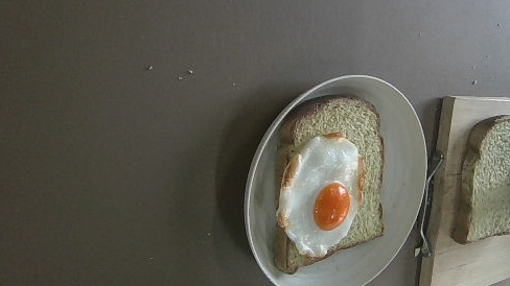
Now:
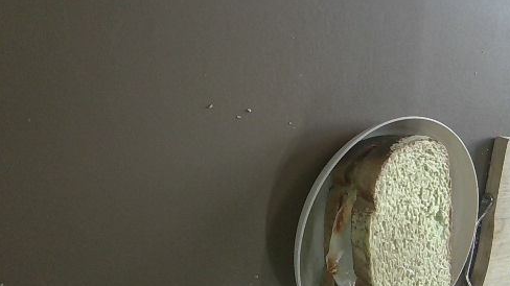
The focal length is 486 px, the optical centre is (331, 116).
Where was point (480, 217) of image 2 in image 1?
[430, 174]
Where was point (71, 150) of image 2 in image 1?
[10, 112]
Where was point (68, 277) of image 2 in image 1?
[16, 236]
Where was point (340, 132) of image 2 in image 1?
[286, 91]
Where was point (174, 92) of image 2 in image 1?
[111, 54]
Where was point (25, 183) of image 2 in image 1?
out of view
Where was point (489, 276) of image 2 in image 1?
[443, 230]
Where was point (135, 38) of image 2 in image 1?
[68, 0]
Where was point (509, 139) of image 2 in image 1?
[456, 97]
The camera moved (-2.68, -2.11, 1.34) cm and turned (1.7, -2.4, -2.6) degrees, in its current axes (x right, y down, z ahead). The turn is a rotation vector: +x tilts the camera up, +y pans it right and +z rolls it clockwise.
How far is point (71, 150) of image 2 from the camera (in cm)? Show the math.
Same point in image 1: (10, 112)
Lens distortion: small
Without the rotation = (10, 112) rotated by (-1.7, 2.4, 2.6) degrees = (39, 113)
Shift in y = 113 − 150 = -37 px
Pixels from centre = 113 − 116 = -3 px
Depth = (focal length × move down − pixels from centre × move ahead) / shift = (486 × (-2.11) − (-3) × 1.34) / (-37) = (-1025.46 − (-4.02)) / (-37) = -1021.44 / (-37) = 27.6 cm
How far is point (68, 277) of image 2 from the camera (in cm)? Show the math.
Same point in image 1: (16, 236)
Lens distortion: small
Without the rotation = (16, 236) rotated by (-1.7, 2.4, 2.6) degrees = (37, 234)
Shift in y = 234 − 277 = -43 px
Pixels from centre = 234 − 116 = 118 px
Depth = (focal length × move down − pixels from centre × move ahead) / shift = (486 × (-2.11) − 118 × 1.34) / (-43) = (-1025.46 − 158.12) / (-43) = -1183.58 / (-43) = 27.5 cm
